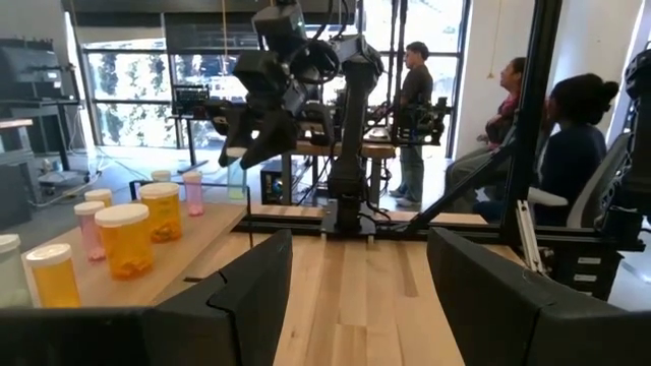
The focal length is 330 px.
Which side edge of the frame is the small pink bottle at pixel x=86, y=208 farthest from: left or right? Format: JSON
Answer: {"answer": "right"}
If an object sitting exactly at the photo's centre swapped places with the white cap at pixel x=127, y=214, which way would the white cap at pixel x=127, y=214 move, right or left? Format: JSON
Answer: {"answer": "right"}
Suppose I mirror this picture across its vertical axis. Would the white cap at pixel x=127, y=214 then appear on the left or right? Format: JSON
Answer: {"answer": "right"}
